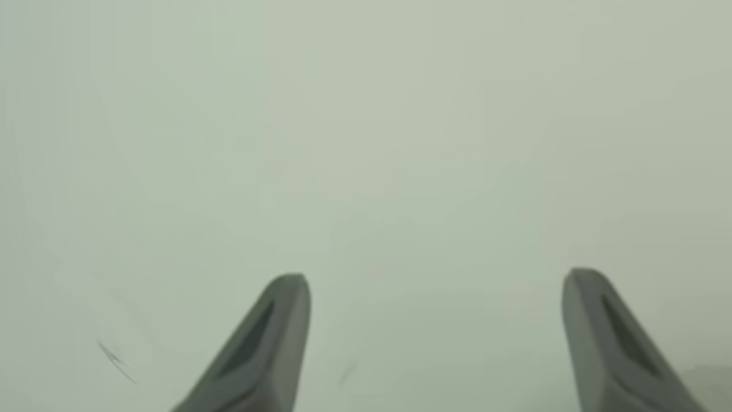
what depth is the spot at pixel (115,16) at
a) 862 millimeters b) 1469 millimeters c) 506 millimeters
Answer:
c) 506 millimeters
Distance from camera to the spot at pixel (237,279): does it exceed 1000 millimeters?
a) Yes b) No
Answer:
b) No
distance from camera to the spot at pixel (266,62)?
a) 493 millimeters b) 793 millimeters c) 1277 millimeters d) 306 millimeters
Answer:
a) 493 millimeters
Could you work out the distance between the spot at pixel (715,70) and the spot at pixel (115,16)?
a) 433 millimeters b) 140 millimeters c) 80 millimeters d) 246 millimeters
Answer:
a) 433 millimeters
